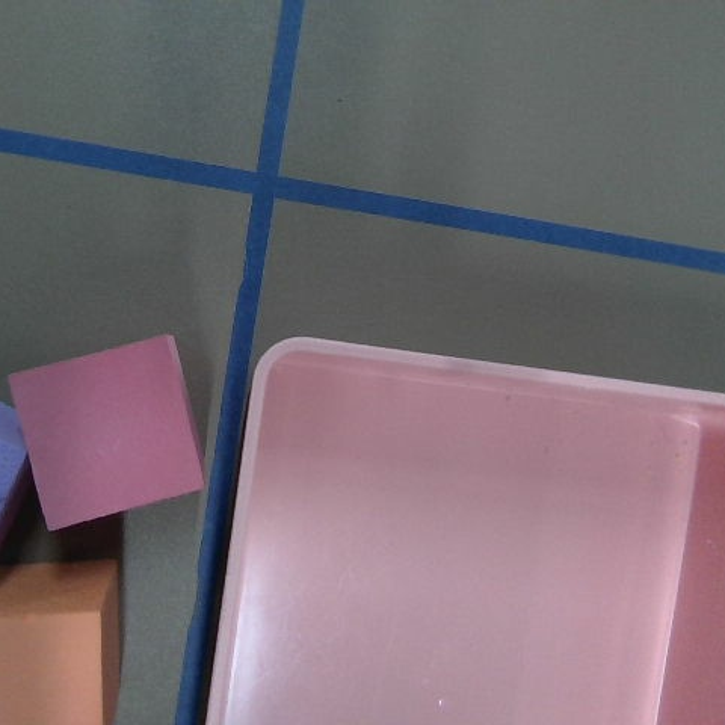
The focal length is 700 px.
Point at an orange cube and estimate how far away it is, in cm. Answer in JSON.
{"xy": [27, 642], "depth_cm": 25.9}
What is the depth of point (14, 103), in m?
0.305
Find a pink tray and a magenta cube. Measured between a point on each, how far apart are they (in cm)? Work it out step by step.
Pink tray: pixel (473, 542), depth: about 33.3 cm
Magenta cube: pixel (104, 416), depth: about 25.8 cm
Offset across the image: about 17.2 cm
Depth offset = 33.3 - 25.8 = 7.5 cm
Distance = sqrt(offset across the image^2 + depth offset^2) = sqrt(17.2^2 + 7.5^2) = 18.8 cm
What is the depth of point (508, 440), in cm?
33.2
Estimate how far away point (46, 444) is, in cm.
25.7
